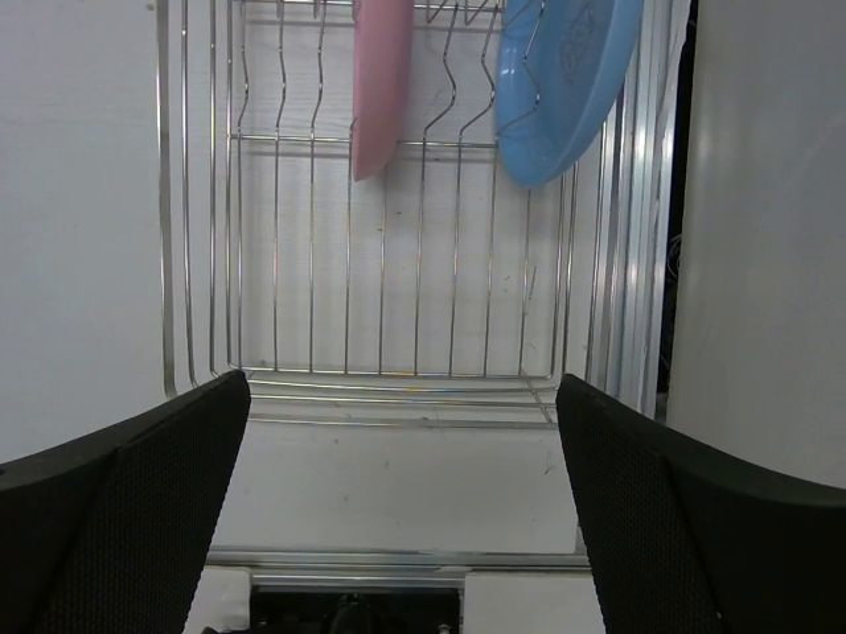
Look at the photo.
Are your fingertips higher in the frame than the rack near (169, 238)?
No
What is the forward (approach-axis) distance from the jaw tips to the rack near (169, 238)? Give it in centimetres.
~26.3 cm
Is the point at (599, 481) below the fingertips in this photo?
Yes
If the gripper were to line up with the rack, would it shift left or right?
Left
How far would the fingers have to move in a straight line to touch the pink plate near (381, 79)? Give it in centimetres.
~18.7 cm
